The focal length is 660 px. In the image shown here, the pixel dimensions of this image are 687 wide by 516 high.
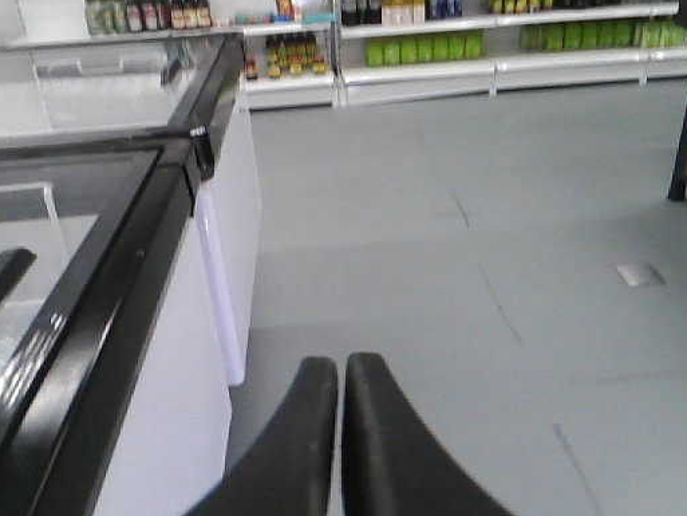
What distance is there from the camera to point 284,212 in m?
2.61

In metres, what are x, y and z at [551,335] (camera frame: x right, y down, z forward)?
(0.568, 0.212, 1.823)

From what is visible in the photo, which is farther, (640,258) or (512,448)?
(640,258)

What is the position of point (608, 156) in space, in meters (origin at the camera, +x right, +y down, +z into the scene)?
(1.169, -0.450, 2.910)

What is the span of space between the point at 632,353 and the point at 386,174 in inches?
55.63

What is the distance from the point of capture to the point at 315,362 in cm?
11.4

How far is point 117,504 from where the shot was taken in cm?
57.0

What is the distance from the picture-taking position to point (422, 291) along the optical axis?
204.6 cm

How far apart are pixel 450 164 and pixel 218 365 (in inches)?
81.57

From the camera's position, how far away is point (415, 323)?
6.250 feet

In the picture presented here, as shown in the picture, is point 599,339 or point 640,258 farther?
point 640,258

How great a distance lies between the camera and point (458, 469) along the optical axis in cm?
8.3

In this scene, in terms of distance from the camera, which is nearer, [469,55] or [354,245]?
[354,245]

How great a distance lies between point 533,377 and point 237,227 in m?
0.86

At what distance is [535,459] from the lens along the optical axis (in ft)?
4.77

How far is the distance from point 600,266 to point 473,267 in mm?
398

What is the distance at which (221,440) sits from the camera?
1060 mm
